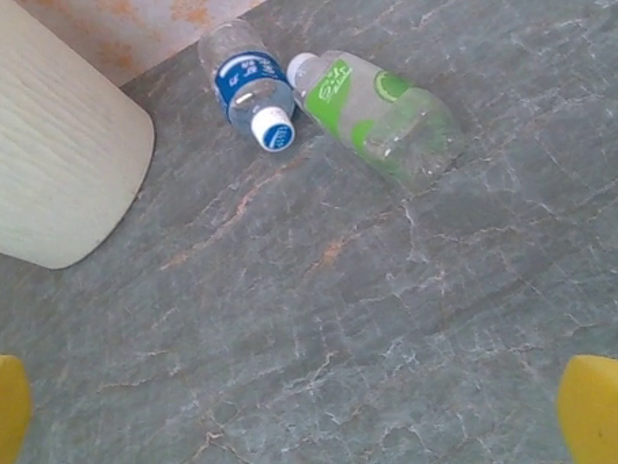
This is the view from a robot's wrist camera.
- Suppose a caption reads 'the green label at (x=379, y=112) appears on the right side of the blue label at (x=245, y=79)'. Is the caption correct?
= yes
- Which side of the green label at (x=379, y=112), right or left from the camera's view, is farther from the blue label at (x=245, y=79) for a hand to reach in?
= right
